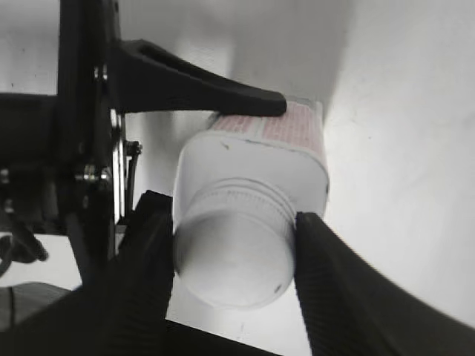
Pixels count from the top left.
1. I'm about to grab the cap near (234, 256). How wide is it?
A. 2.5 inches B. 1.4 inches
B. 1.4 inches
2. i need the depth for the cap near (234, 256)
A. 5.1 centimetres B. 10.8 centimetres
B. 10.8 centimetres
